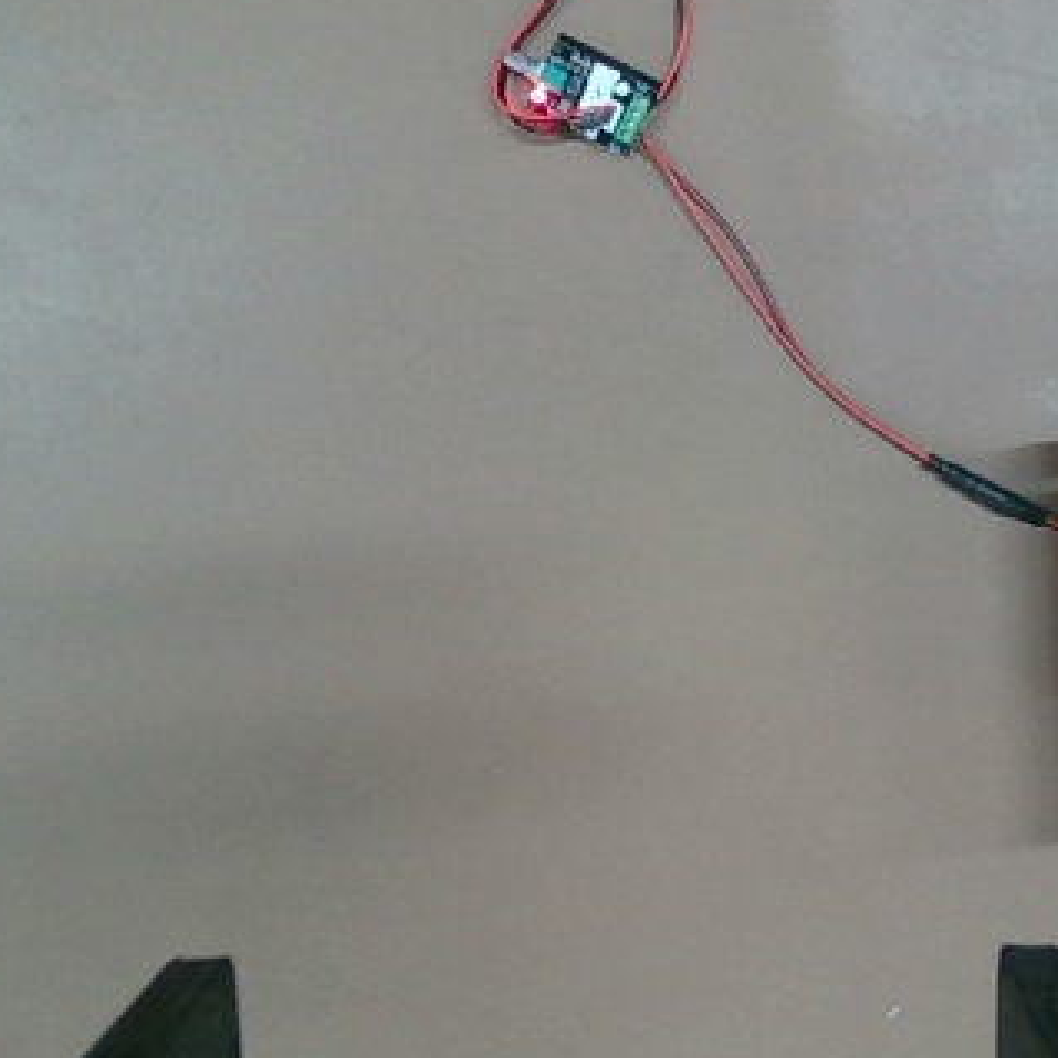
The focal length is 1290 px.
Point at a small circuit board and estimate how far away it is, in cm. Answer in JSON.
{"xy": [611, 97], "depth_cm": 54.7}
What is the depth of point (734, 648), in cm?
59.2
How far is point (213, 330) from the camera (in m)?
0.573
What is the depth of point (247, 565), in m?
0.589
